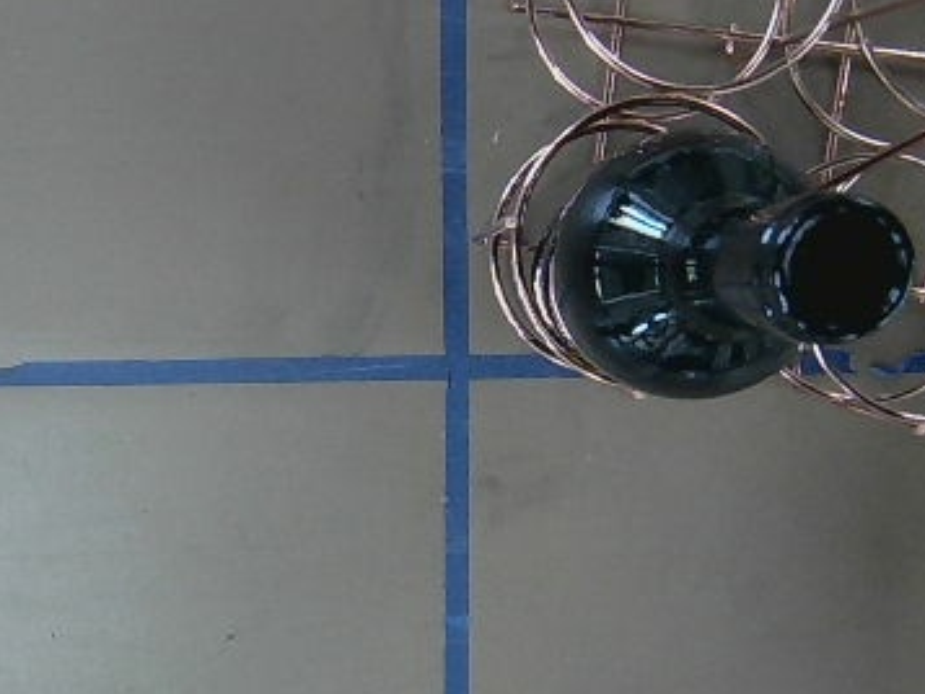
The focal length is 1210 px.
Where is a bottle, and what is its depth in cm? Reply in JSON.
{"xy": [703, 260], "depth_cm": 27.4}
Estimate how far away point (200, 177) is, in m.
0.475
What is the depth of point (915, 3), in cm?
45.9
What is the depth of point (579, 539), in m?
0.485
